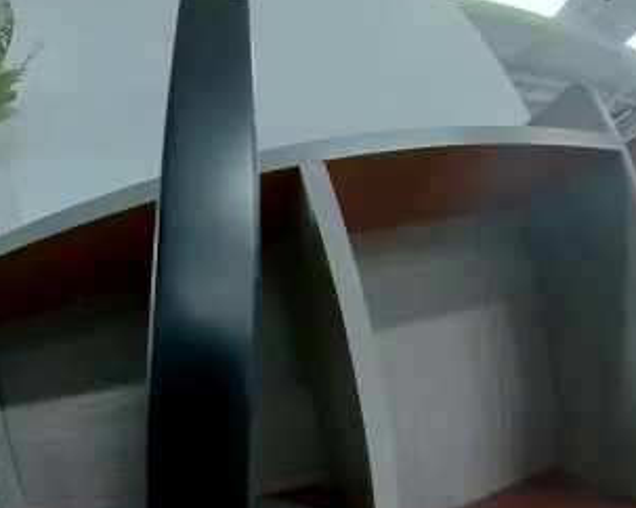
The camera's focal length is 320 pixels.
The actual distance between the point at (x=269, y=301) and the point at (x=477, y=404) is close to 22.1 cm.
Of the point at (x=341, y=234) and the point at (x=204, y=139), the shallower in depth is the point at (x=204, y=139).
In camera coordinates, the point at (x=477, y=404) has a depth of 29.0 cm.
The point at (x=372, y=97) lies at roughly 34.9 cm from the camera.
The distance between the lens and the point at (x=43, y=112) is 27.1 cm.
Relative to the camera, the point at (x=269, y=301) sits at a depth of 26.7 cm.
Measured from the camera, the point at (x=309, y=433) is 24.6 cm away.
